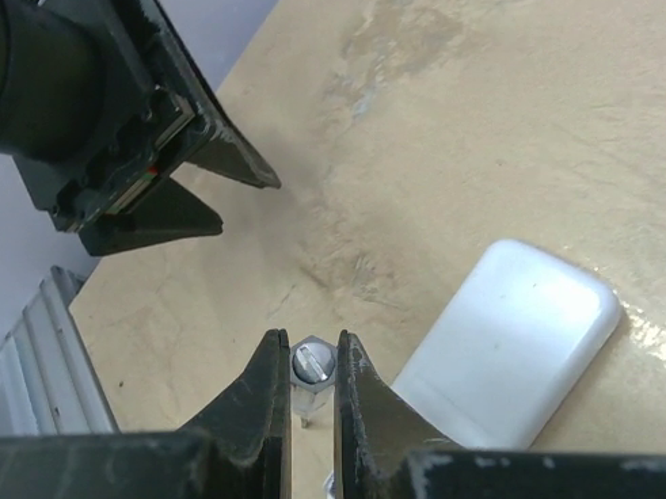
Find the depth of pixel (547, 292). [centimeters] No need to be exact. Approximately 19 cm
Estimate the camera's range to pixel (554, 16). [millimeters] Approximately 258 mm
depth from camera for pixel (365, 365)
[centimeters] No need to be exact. Approximately 11 cm
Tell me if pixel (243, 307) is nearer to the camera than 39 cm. Yes
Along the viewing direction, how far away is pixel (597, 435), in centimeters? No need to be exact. Approximately 18 cm
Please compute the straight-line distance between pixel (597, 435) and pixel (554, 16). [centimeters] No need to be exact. Approximately 19 cm
